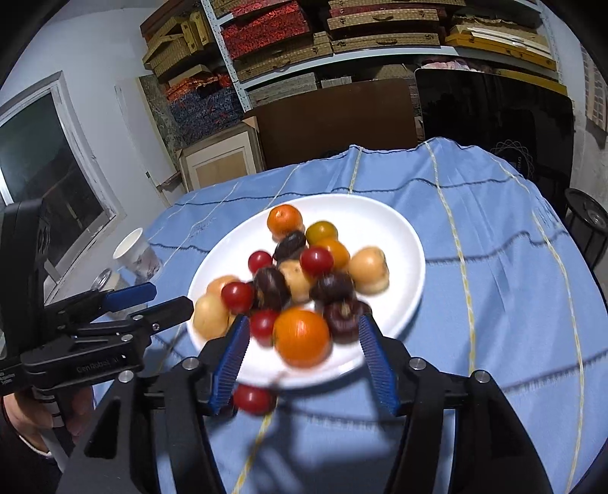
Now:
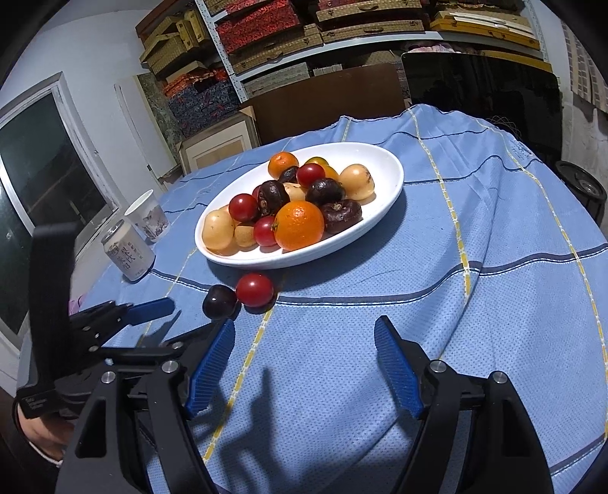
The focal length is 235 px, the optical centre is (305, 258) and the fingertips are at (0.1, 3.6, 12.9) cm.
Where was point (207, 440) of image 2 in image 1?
out of view
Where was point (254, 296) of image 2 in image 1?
[251, 406]
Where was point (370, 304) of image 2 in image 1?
[369, 424]
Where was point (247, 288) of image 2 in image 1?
[245, 402]
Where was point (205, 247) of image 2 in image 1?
[197, 334]
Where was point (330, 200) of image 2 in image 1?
[337, 298]
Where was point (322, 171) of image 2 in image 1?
[330, 259]
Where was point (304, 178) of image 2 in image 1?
[309, 268]
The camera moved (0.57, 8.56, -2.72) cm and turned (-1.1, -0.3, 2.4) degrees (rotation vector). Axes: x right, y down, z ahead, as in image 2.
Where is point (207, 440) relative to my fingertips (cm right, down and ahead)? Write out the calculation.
Match in image 1: out of view, so can't triangulate
Estimated depth ≈ 11.9 cm
Right of the camera ≈ -7.0 cm
Down from the camera ≈ 13.0 cm
Offset = (right, down, depth) - fingertips = (-7.0, 13.0, 11.9) - (0.1, 3.6, 12.9) = (-7.1, 9.4, -1.0) cm
Is that point where the fingertips would close? no
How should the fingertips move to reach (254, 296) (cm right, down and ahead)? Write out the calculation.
Match in image 1: (251, 406)
Lens distortion: too large to triangulate
Estimated depth ≈ 17.8 cm
Right of the camera = (x - centre x) * depth / focal length = (254 - 305) * 17.8 / 235 = -3.9 cm
Down from the camera = (y - centre y) * depth / focal length = (296 - 258) * 17.8 / 235 = 2.9 cm
Offset = (right, down, depth) - fingertips = (-3.9, 2.9, 17.8) - (0.1, 3.6, 12.9) = (-4.0, -0.7, 4.9) cm
Is that point where the fingertips would close? no
